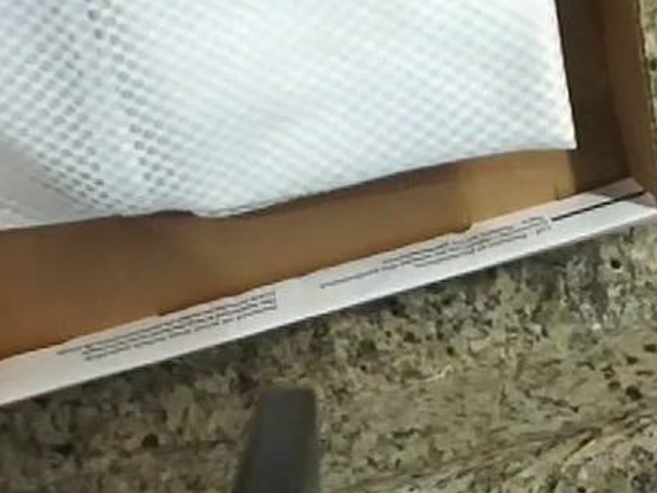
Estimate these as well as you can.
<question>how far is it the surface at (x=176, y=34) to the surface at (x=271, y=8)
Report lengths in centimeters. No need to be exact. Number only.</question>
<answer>4</answer>
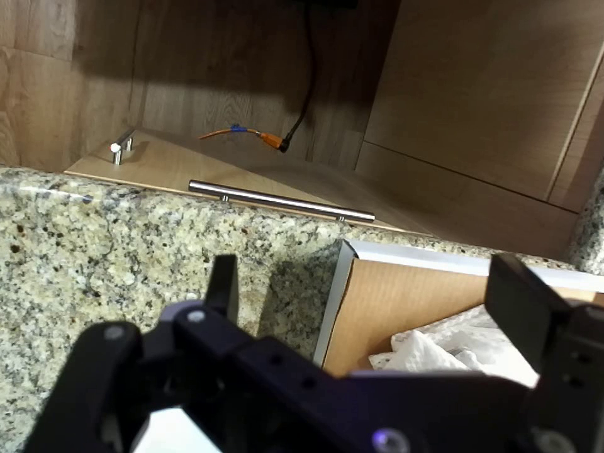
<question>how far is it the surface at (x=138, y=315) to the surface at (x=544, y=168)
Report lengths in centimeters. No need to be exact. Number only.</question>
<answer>51</answer>
